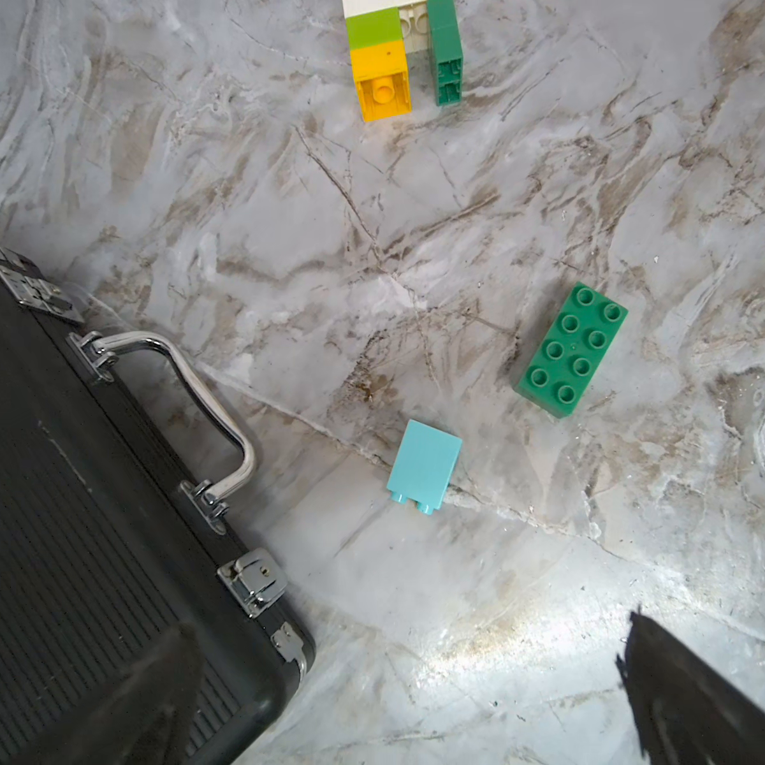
[request] A graduated filter darkens the photo progressively toward its top edge. Which of the yellow brick at x=378, y=62 or the green brick at x=569, y=354 gets darkened more?
[reply] the yellow brick
[request] If the green brick at x=569, y=354 is tapped gently on its right side as the camera sees it, so it shifts a bit, are the yellow brick at x=378, y=62 and the green brick at x=569, y=354 further apart or closer together afterwards?
[reply] closer together
[request] Sweeping the green brick at x=569, y=354 away from the yellow brick at x=378, y=62 means moving it which way in the image, right or left?
[reply] right
